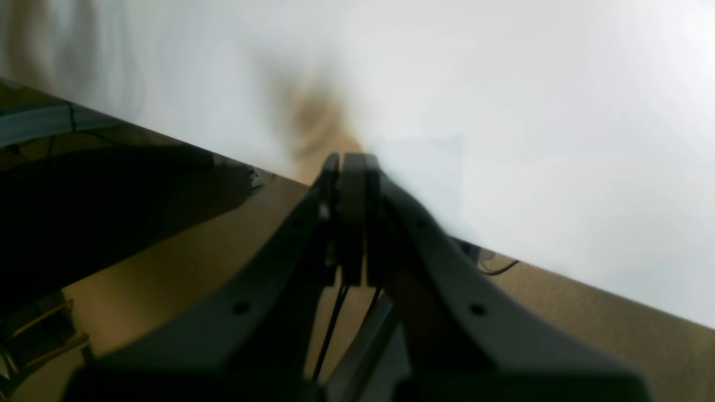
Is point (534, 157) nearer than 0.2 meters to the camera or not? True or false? True
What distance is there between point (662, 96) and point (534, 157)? It's about 0.037 meters.
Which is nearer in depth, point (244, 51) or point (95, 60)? Point (244, 51) sits closer.
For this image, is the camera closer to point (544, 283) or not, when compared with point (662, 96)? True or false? False
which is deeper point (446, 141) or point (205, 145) Point (205, 145), by depth.
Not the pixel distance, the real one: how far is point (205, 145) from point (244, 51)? 0.062 meters
